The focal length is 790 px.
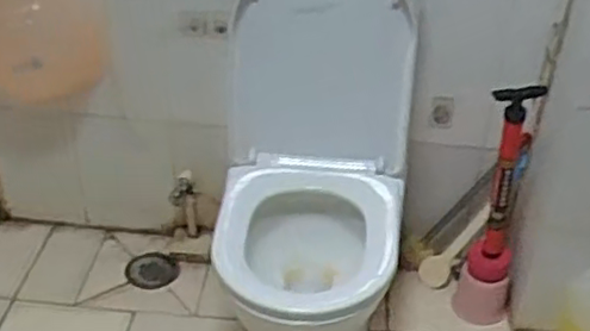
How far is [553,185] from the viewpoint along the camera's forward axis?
1.783 meters

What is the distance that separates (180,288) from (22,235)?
474 millimetres

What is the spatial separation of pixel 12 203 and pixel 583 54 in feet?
4.789

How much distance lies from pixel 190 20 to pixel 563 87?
2.710 ft

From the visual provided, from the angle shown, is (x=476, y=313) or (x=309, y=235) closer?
(x=309, y=235)

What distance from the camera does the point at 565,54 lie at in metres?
1.610

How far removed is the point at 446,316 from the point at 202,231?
668 millimetres

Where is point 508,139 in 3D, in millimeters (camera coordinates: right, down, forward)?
(424, -50, 1594)

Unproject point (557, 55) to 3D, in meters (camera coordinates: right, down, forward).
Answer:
(0.539, -0.225, 1.660)

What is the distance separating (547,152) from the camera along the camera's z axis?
1.737 meters

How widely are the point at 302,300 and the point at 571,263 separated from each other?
0.686m

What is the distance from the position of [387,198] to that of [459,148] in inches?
12.34

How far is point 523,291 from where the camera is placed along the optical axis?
1.745 m

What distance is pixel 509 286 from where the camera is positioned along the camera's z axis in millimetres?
1758

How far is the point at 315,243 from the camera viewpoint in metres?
1.633

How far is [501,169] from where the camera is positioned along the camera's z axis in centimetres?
163.4

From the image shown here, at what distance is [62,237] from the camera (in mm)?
2053

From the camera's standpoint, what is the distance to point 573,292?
1.688 meters

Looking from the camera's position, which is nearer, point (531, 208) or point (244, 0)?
point (244, 0)

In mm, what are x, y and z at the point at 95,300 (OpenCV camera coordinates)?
(-482, 328, 1891)
